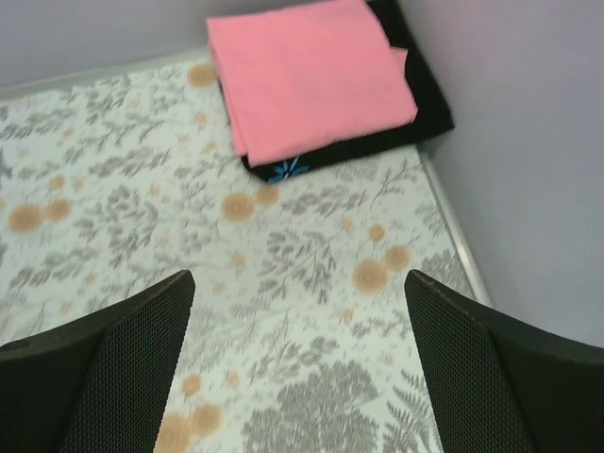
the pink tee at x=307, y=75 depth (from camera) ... 46.2 cm.
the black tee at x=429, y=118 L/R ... Right.
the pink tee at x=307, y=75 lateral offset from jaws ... Right: 0.6 cm.
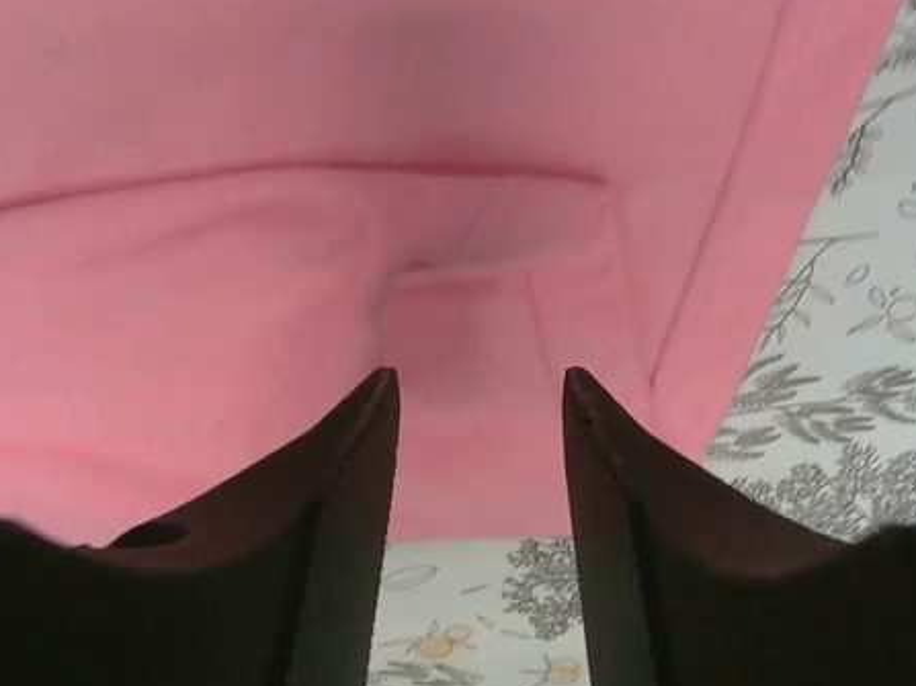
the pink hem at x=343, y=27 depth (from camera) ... 17.4 cm.
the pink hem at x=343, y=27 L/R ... Left.
